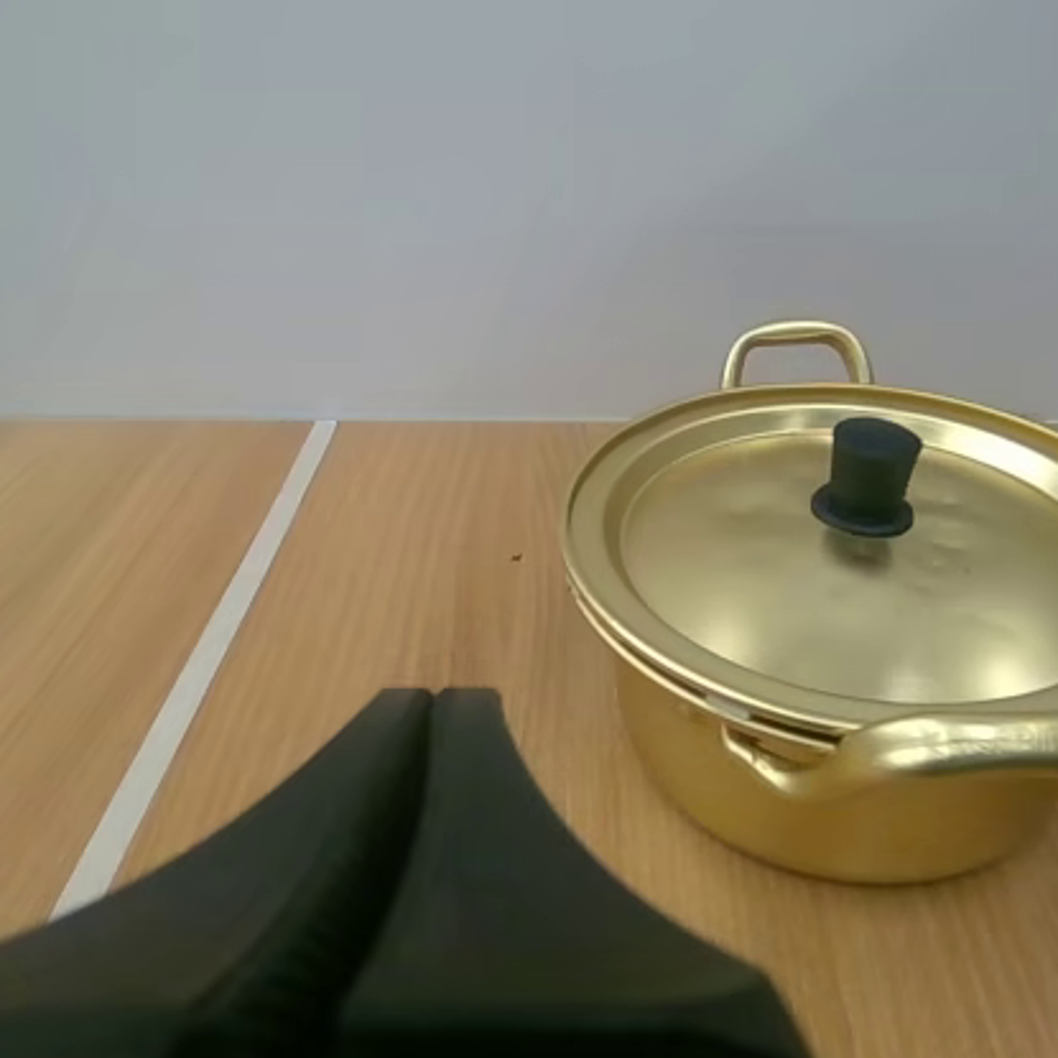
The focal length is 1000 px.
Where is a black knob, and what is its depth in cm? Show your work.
Pixel: (873, 452)
Opposite edges: (858, 532), (874, 419)
Size in the image = sqrt((874 - 858)**2 + (532 - 419)**2) = 114 px
Real size ~ 3.1 cm
Distance from the camera = focal length * real size / size in the image = 1000 * 3.1 / 114 = 27.2 cm
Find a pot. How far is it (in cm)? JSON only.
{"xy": [891, 610], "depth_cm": 24.2}
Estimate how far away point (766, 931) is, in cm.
24.9
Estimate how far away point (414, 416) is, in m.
0.502
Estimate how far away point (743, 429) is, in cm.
33.5
